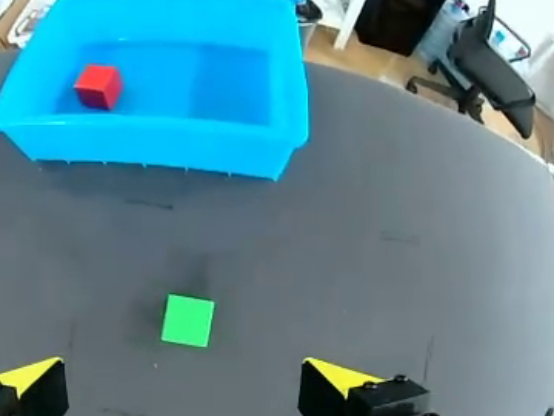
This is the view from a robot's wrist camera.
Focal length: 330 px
Which is nearest the camera out of the green cube at column 188, row 321 and the red cube at column 96, row 85?
1. the red cube 2. the green cube
2
Depth estimate for the blue plastic box at column 156, row 145, please.
1. 7.3 cm 2. 21.3 cm 3. 12.5 cm
2
What's the distance between the blue plastic box at column 156, row 145 and the green cube at column 188, row 321?
1. 22.7 cm 2. 12.1 cm
2
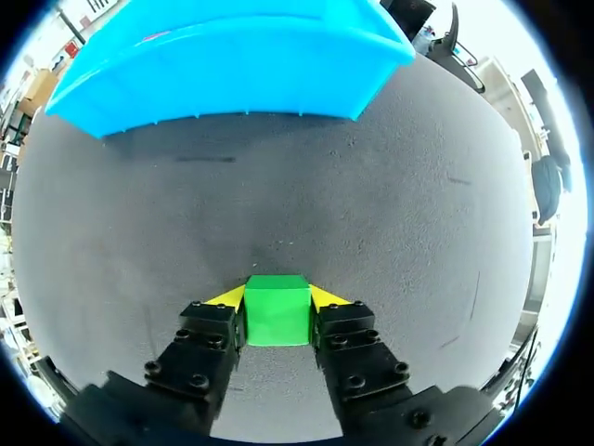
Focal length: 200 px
Which is nearest the camera out of the spot at column 242, row 107 and the green cube at column 277, row 308?
1. the green cube at column 277, row 308 2. the spot at column 242, row 107
1
Depth estimate for the blue plastic box at column 223, row 64, please.
1. 3.4 cm 2. 6.6 cm 3. 12.6 cm
2
What's the distance between the green cube at column 277, row 308 and the blue plastic box at column 223, row 64?
1. 24.8 cm 2. 7.6 cm 3. 11.2 cm 4. 16.7 cm
3
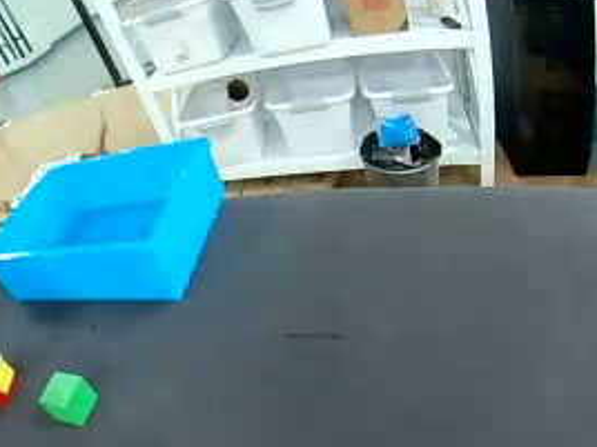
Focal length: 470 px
Which is nearest the camera out of the spot at column 123, row 359 and the green cube at column 65, row 396?
1. the spot at column 123, row 359 2. the green cube at column 65, row 396
2
Depth estimate for the spot at column 67, row 401, please.
1. 30.0 cm 2. 8.1 cm 3. 4.2 cm 4. 15.6 cm
1
What's the distance between the spot at column 188, row 10 and the blue plastic box at column 108, row 252?
1. 73.7 cm 2. 117.6 cm 3. 187.6 cm
2
